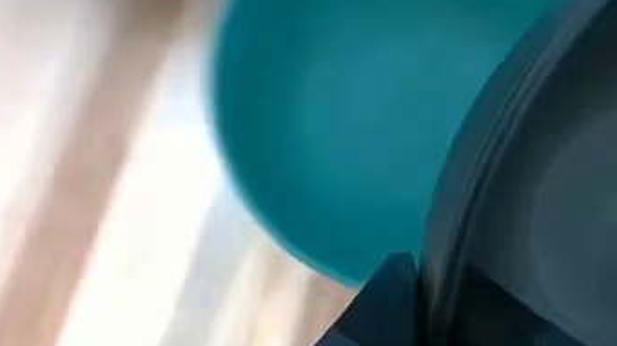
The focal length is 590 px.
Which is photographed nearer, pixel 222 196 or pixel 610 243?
pixel 610 243

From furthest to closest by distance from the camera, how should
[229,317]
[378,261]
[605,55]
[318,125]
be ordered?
1. [229,317]
2. [318,125]
3. [378,261]
4. [605,55]

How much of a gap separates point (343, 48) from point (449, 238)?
184 millimetres

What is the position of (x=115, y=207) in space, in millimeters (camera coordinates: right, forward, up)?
(-88, 280, -16)

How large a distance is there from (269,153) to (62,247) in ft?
0.379

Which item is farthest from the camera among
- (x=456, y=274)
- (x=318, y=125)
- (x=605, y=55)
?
(x=318, y=125)

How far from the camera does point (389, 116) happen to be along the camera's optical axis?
0.261 m

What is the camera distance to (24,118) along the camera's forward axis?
0.933 ft

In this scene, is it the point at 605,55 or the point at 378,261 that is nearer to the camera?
the point at 605,55

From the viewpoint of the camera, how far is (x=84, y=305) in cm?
27.9

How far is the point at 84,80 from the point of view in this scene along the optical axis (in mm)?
283

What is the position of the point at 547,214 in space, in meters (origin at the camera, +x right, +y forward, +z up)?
(0.054, 0.128, -0.009)

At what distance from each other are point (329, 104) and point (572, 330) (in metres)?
0.151

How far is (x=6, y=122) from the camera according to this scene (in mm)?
285

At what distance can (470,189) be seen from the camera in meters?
0.079

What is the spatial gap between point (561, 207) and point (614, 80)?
3.0 centimetres

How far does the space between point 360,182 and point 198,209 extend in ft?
0.253

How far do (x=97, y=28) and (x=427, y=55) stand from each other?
15.4cm

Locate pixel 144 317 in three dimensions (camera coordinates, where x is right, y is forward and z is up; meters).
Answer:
(-0.074, 0.277, -0.067)

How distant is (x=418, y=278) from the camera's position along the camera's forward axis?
0.301 ft

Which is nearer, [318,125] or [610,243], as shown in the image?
[610,243]

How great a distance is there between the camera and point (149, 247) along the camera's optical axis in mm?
278

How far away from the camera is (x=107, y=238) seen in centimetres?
27.9
